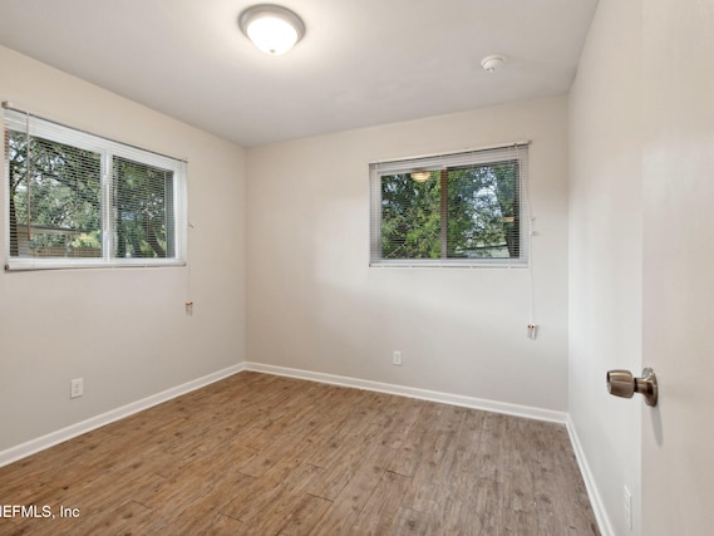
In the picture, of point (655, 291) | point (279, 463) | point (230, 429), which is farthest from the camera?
point (230, 429)

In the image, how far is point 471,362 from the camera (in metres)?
3.12

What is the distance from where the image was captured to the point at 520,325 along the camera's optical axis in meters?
2.97

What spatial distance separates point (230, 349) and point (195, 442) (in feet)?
4.91

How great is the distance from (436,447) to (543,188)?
6.84 ft

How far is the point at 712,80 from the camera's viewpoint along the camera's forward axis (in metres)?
0.47

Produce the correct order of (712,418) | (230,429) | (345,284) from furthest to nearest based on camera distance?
(345,284) > (230,429) > (712,418)

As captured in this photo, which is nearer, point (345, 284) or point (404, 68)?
point (404, 68)

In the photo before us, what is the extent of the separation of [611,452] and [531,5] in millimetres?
2141

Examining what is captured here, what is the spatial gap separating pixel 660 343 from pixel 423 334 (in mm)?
2676

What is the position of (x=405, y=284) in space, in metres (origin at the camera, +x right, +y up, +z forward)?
(0.44, -0.15, 3.35)

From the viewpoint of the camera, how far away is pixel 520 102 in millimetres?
2948

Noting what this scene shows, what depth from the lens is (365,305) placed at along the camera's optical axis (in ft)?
11.5

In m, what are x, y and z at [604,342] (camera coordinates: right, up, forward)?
(1.14, -0.34, 1.73)

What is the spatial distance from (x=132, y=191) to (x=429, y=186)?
253cm

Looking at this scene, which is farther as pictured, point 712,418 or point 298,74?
point 298,74

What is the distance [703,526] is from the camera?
0.48m

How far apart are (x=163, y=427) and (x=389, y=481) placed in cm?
171

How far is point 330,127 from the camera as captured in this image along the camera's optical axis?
3486 mm

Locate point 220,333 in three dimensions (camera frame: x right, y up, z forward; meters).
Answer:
(-1.43, -0.68, 3.72)

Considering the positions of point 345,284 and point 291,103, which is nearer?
point 291,103

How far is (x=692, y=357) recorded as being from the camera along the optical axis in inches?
20.7

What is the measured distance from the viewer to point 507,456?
235cm
